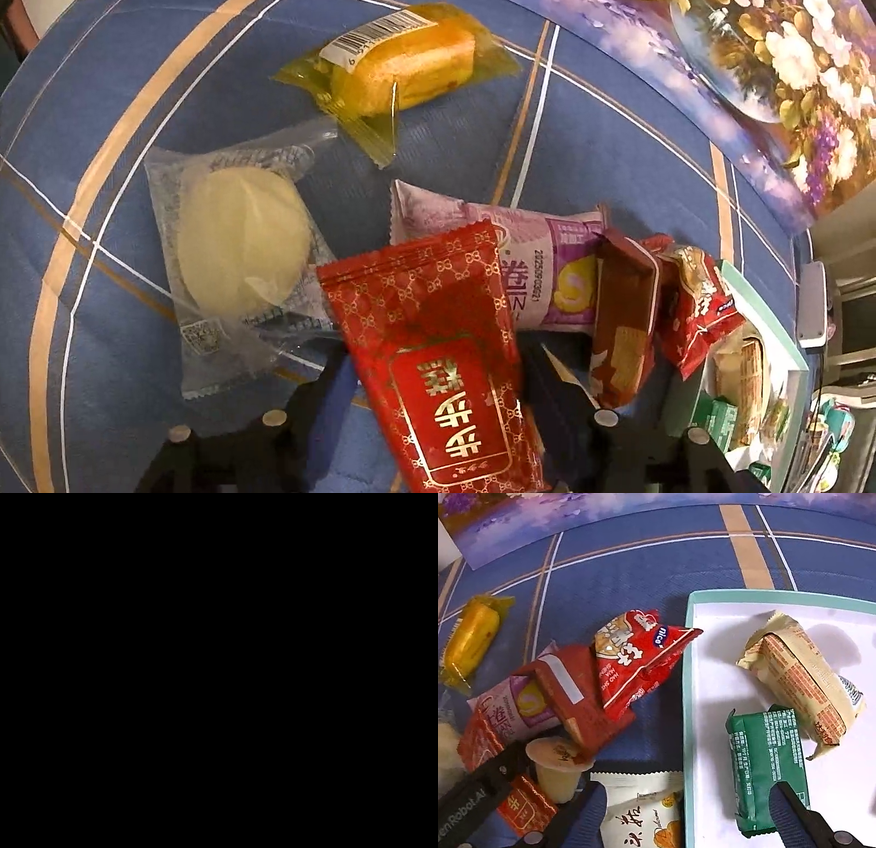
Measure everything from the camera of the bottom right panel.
<question>How far is the jelly cup at x=556, y=767 to the white packet at x=637, y=827? Measure in mm. Roughly is fine.</question>
<answer>63 mm</answer>
<question>How far is point x=857, y=758 to the white tray at x=688, y=712? Measure in mm. Roughly is fine.</question>
<answer>132 mm</answer>
<question>How far is the red snack bag at x=637, y=655 to the green packet at x=766, y=762? Measure in mm. Roughly is fine.</question>
<answer>97 mm</answer>
<question>How far is point x=857, y=563 to point x=688, y=558? Measure in mm. Roughly is fine.</question>
<answer>186 mm</answer>
<question>How far is point x=809, y=627 to point x=600, y=591? Measure in mm. Roughly is fine.</question>
<answer>185 mm</answer>
<question>How far is point x=673, y=741 to point x=518, y=789? Measure in mm. Roughly is fine.</question>
<answer>114 mm</answer>
<question>distance from camera to the red snack bag at x=637, y=655? Measure in mm. Roughly is fine.</question>
<answer>155 mm</answer>
<question>How far off is the jelly cup at x=556, y=767 from whoever took this picture? Measure in mm. Roughly is fine.</question>
<answer>146 mm</answer>
